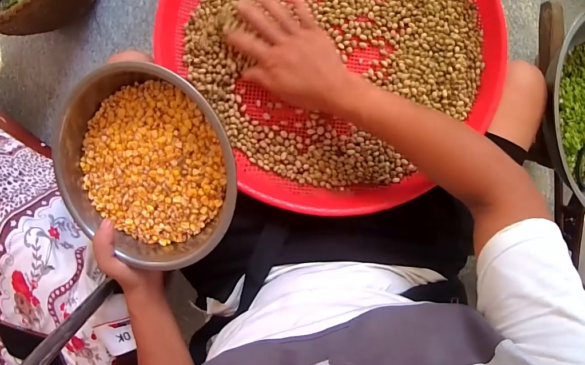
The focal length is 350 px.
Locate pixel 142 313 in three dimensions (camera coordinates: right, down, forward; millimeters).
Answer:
(-195, 174, 406)

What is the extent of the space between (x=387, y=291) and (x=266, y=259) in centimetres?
15.9

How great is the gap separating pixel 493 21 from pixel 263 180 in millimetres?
395

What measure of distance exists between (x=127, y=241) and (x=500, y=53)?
56.1 centimetres

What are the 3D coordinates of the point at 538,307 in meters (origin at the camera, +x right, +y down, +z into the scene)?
(0.182, 0.105, 0.210)

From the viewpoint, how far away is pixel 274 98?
0.47 meters

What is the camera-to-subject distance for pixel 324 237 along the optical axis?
1.487 ft

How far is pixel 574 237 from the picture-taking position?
2.350ft

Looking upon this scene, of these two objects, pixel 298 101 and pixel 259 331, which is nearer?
pixel 259 331

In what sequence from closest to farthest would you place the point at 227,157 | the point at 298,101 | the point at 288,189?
the point at 227,157 → the point at 298,101 → the point at 288,189

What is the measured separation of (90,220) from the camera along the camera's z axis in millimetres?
402

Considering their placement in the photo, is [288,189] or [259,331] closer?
[259,331]

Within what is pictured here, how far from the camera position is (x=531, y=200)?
0.28 meters

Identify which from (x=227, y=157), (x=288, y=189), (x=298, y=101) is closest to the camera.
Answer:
(x=227, y=157)

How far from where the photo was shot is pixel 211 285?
478 mm

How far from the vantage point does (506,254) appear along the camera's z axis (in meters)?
0.26

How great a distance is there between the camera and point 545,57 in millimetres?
481

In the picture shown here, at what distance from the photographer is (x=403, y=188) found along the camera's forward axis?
0.46 m

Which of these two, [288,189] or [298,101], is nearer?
[298,101]

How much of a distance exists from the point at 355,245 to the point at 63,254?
1.435ft

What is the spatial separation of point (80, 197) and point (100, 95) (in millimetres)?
131

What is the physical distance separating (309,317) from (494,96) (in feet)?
1.23

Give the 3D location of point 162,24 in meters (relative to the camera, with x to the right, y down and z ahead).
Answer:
(-0.175, -0.197, 0.403)
